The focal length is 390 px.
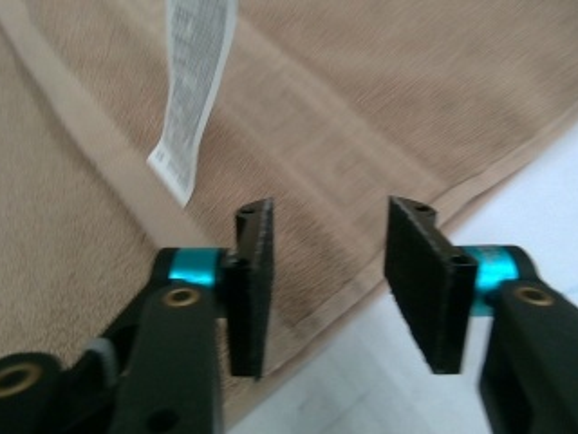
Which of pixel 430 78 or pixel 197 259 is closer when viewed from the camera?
pixel 197 259

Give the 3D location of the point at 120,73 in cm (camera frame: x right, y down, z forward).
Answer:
(-8.2, -7.0, 19.1)

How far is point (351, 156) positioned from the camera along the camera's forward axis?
168 mm

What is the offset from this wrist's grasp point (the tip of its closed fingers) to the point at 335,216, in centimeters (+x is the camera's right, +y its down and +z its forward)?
(0.9, -0.7, 4.3)

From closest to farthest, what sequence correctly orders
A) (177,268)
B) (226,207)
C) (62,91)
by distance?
(177,268)
(226,207)
(62,91)

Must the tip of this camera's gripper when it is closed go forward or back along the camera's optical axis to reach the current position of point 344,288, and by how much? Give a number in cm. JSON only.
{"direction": "forward", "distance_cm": 3.3}

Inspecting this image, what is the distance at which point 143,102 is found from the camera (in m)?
0.183

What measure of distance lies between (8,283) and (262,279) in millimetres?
123

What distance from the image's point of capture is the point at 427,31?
7.65 inches

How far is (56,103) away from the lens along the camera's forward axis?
7.28 inches

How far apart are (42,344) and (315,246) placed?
105mm

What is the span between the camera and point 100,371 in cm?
6.1

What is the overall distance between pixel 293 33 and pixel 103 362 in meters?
0.180

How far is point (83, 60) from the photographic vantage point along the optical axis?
19.5cm

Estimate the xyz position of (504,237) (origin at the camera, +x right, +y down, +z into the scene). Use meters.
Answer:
(0.084, 0.008, 0.151)

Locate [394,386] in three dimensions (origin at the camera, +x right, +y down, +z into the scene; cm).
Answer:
(3.5, 5.7, 13.1)

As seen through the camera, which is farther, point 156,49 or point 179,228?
point 156,49

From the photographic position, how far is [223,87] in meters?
0.184

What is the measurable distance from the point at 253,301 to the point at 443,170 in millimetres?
118

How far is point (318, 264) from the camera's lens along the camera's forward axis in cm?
14.9

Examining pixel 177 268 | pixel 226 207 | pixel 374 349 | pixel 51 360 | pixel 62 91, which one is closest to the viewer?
pixel 51 360

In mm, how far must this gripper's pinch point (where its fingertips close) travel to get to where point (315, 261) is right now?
39

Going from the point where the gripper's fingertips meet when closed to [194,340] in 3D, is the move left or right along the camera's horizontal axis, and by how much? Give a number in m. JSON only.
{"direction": "left", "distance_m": 0.023}

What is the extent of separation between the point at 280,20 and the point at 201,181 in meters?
0.098

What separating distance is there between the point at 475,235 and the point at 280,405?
96 mm

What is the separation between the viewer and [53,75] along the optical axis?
0.630 feet

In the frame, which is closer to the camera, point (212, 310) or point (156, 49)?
point (212, 310)
